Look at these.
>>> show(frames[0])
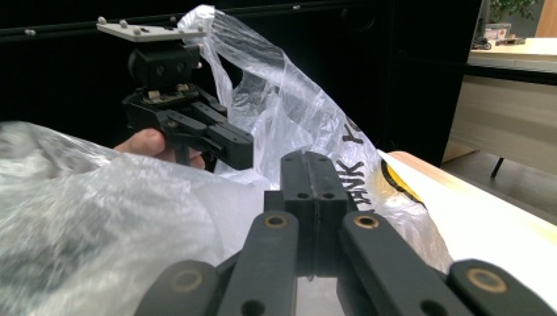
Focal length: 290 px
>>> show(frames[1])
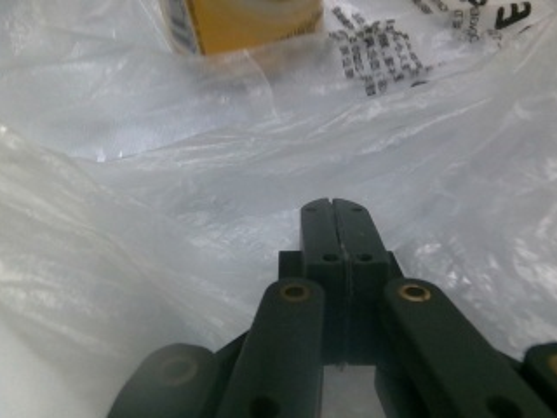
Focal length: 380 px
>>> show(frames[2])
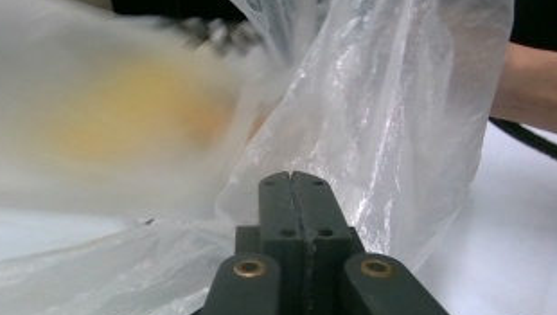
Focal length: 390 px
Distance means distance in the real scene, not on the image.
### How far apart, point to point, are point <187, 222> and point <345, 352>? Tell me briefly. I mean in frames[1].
approx 8 cm

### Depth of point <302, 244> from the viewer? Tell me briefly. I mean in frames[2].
About 8 cm.

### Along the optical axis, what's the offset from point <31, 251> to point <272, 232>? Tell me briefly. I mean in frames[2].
Approximately -18 cm.

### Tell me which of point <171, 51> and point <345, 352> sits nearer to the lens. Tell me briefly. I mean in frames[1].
Point <345, 352> is in front.

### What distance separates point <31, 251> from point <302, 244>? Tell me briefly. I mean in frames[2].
I'd say 26 cm.

